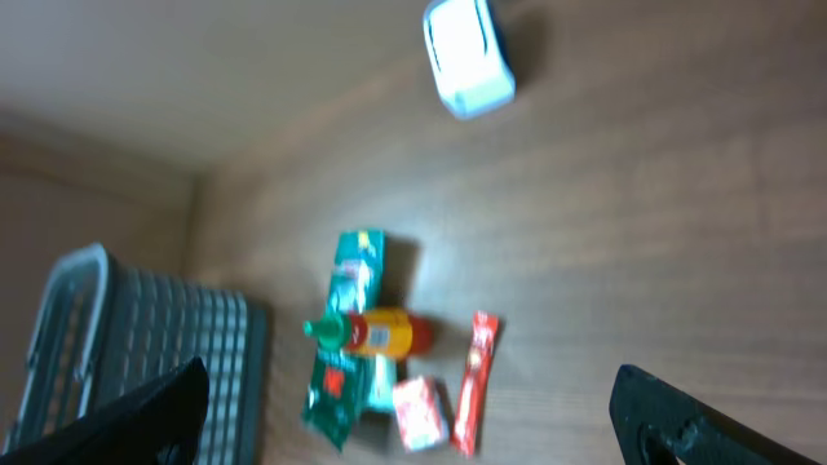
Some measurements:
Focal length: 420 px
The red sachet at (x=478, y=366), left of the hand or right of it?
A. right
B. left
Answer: A
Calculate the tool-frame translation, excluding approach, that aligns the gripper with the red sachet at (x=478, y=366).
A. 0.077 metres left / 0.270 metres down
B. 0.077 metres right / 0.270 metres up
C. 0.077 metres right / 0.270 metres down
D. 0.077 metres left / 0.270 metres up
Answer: C
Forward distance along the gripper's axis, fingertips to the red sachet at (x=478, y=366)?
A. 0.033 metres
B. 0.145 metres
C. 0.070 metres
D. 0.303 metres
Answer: D
